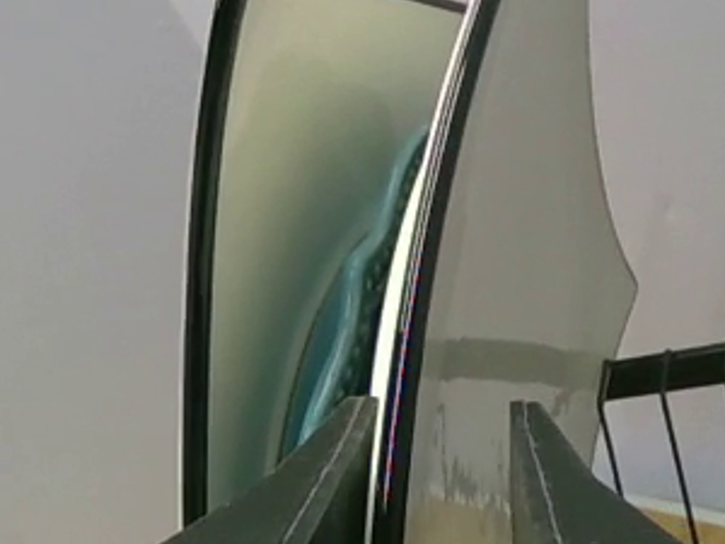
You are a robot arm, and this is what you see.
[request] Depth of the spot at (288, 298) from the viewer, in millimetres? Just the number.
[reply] 170
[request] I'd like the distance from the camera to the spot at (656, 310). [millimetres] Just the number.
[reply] 559
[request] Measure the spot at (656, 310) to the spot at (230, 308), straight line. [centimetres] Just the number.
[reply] 44.6
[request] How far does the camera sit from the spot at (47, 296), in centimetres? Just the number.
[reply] 61.8
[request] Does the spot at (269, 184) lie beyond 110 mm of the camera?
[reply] Yep
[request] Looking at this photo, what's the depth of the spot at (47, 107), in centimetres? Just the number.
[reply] 61.5
